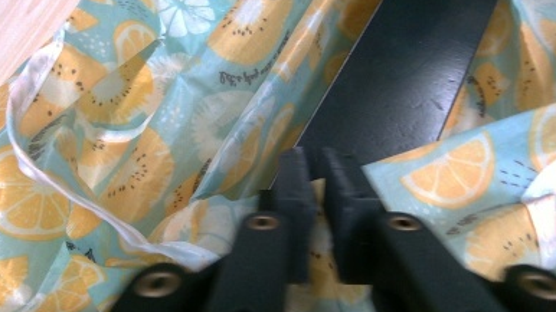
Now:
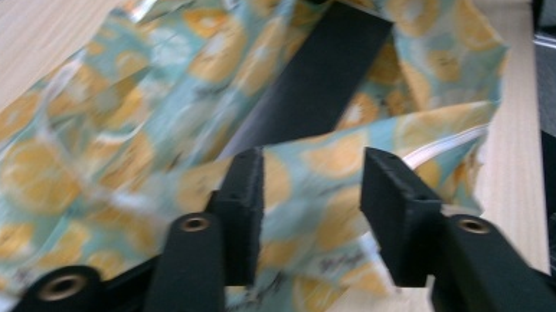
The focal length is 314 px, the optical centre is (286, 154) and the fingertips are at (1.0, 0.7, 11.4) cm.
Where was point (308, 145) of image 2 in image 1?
[410, 164]
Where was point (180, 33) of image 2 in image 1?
out of view
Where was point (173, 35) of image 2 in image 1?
out of view
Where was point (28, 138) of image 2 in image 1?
[5, 145]
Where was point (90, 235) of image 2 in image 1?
[103, 271]
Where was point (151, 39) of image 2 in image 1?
[161, 0]
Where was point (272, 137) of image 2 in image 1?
[344, 144]
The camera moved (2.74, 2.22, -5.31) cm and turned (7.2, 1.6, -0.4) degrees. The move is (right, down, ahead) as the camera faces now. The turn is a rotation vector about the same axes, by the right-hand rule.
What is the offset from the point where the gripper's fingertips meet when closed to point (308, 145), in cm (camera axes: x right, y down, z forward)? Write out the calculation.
Same point in image 1: (410, 164)
Lens distortion: small
Without the rotation = (410, 164) rotated by (-7.2, -1.6, 0.4) degrees = (401, 204)
Disparity in x = 401 - 308 = 93 px
Pixels from centre = 401 - 286 = 115 px
Depth = (focal length * move right - pixels from centre * move ahead) / disparity = (314 * 2.74 - 115 * (-5.31)) / 93 = (860.36 - (-610.65)) / 93 = 1471.01 / 93 = 15.8 cm
Right of the camera = (x - centre x) * depth / focal length = (308 - 286) * 15.8 / 314 = 1.1 cm
Down from the camera = (y - centre y) * depth / focal length = (145 - 154) * 15.8 / 314 = -0.5 cm
From the fingertips = (right, down, depth) - fingertips = (1.1, -0.5, 15.8) - (1.0, 0.7, 11.4) = (0.1, -1.2, 4.4) cm
Between the fingers? no
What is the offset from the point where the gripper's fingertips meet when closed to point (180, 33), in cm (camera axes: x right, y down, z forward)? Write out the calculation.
Same point in image 1: out of view, so can't triangulate
Depth by eye: about 26.4 cm
Right of the camera = (x - centre x) * depth / focal length = (180 - 286) * 26.4 / 314 = -8.9 cm
Down from the camera = (y - centre y) * depth / focal length = (33 - 154) * 26.4 / 314 = -10.2 cm
From the fingertips = (right, down, depth) - fingertips = (-8.9, -10.2, 26.4) - (1.0, 0.7, 11.4) = (-9.9, -10.9, 15.0) cm
Between the fingers? no
